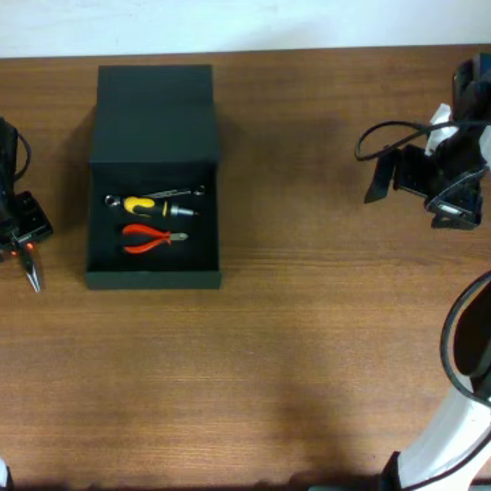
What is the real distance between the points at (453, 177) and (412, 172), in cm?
5.7
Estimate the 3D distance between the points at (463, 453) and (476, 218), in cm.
31.4
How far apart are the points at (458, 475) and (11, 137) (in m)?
0.654
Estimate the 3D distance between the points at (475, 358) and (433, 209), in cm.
29.4
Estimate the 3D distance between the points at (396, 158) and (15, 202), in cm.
49.5
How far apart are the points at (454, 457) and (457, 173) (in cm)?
31.6
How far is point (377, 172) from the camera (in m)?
0.788
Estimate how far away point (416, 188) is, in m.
0.759
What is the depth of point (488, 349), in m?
0.506
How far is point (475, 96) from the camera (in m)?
0.617
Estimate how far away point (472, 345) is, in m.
0.534
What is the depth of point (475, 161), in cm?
68.2
